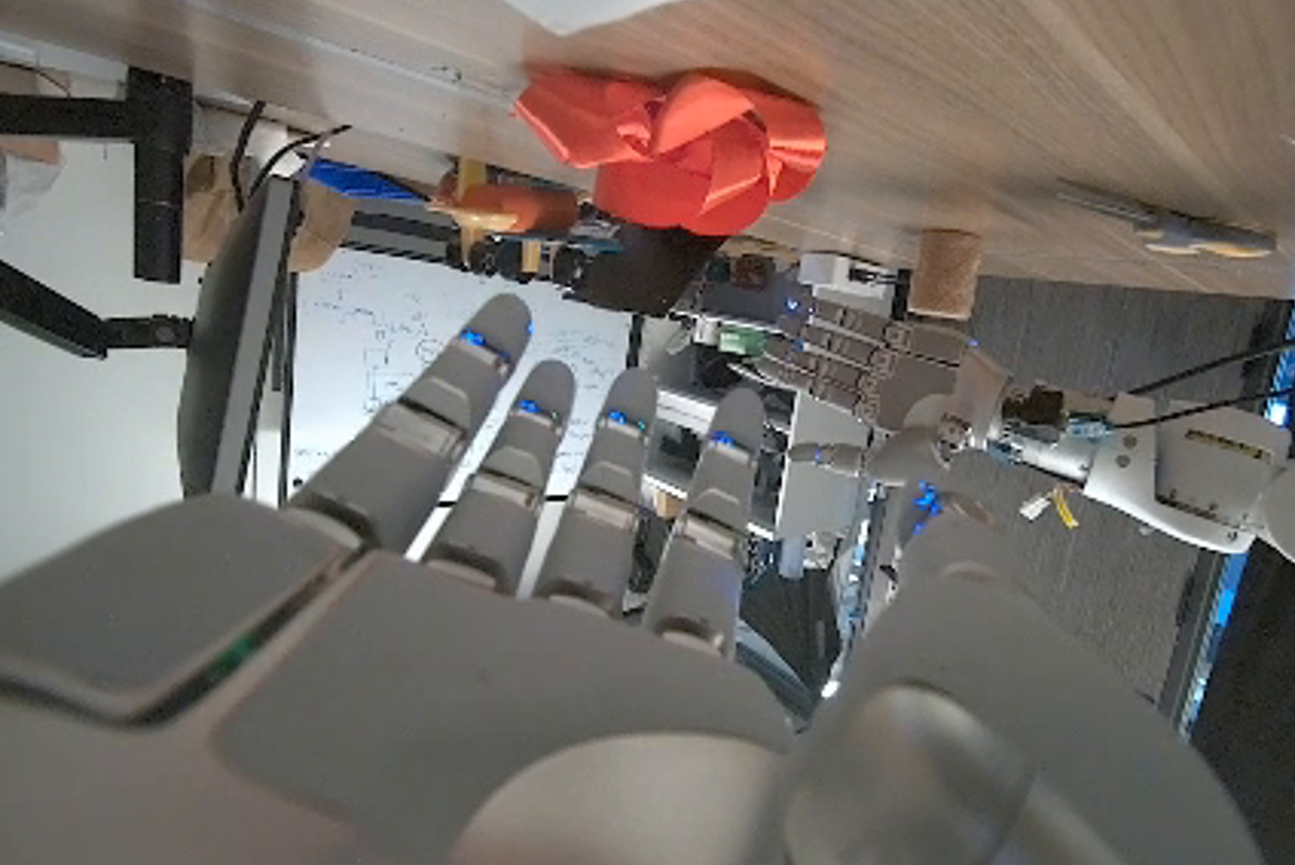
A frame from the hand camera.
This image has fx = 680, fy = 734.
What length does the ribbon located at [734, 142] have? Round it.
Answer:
~16 cm
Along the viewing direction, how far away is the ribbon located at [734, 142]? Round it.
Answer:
~39 cm
